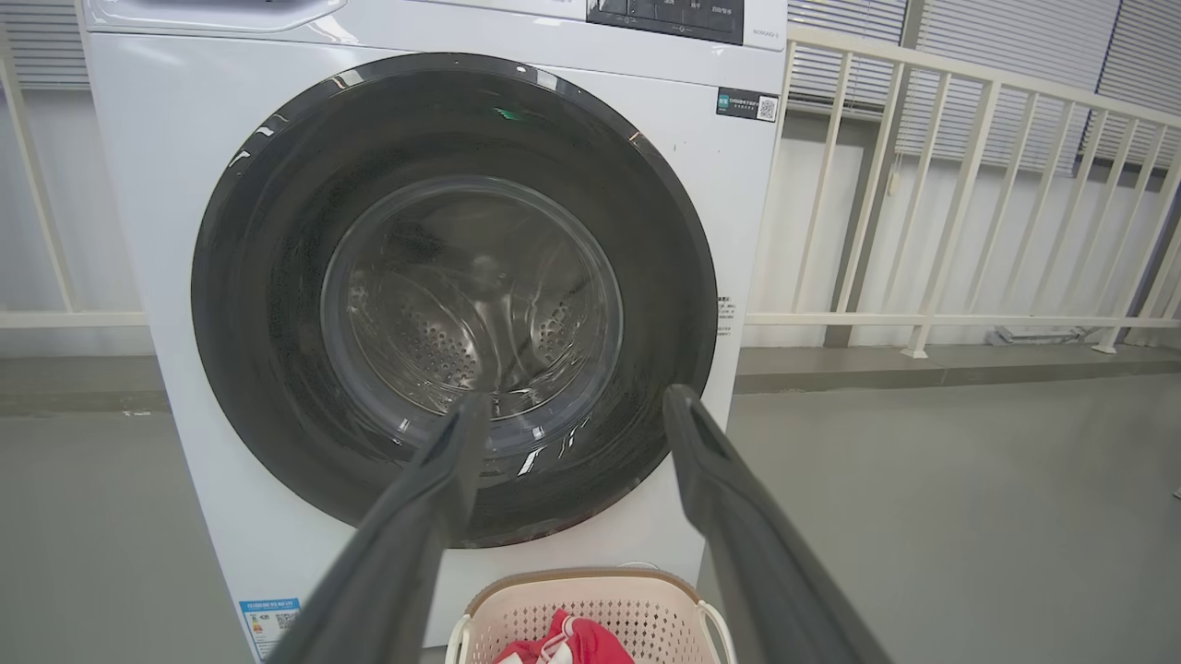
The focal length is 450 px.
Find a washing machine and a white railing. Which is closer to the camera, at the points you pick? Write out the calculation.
Washing machine: pixel (440, 185), depth ≈ 40.6 cm
White railing: pixel (1076, 293), depth ≈ 179.5 cm
Depths: 40.6 < 179.5
Answer: washing machine
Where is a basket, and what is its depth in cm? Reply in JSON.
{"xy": [641, 602], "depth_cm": 59.4}
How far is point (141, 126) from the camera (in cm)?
34.3
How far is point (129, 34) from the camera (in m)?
0.322
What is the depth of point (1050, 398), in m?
1.569
